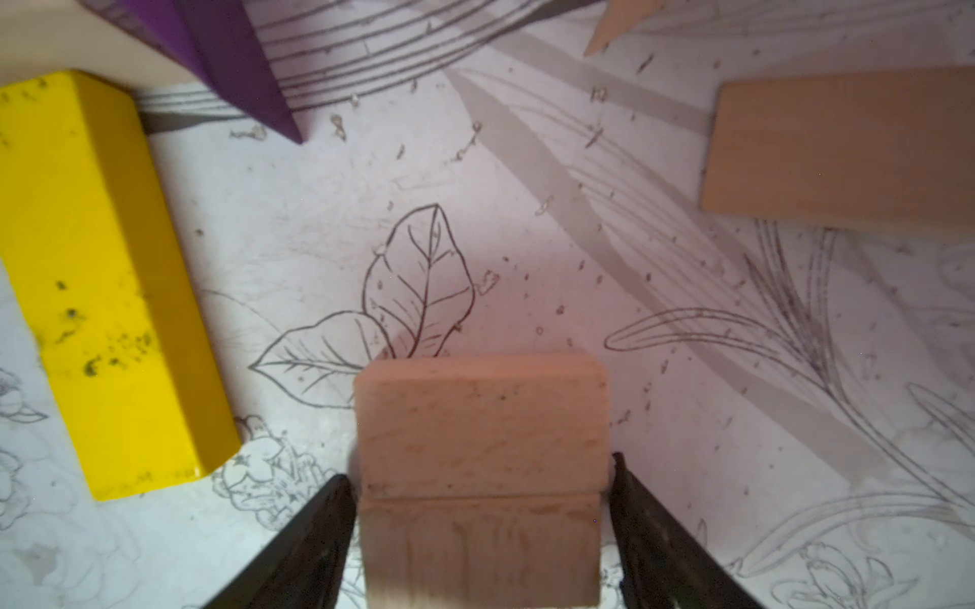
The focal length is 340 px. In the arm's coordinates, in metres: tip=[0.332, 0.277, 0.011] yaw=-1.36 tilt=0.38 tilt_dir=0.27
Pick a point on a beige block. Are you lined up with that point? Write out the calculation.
Beige block: pixel (495, 426)
Spot straight below the gripper: (481, 493)
Offset right in the image ≈ 0.003 m
Offset up in the image ≈ 0.024 m
Image right, in the arm's axes = (cos(yaw), sin(yaw)) = (cos(-1.36), sin(-1.36)) = (0.209, -0.978)
Image up, in the arm's axes = (-sin(yaw), cos(yaw)) = (0.978, 0.209)
Move = offset right × image right + offset up × image up = 0.003 × (0.209, -0.978) + 0.024 × (0.978, 0.209) = (0.024, 0.002) m
Goal = tip + move = (0.332, 0.277) + (0.024, 0.002) = (0.356, 0.279) m
Distance to move = √(0.024² + 0.002²) = 0.024 m
Lined up (within 0.02 m)? 0.024 ≥ 0.02, so no
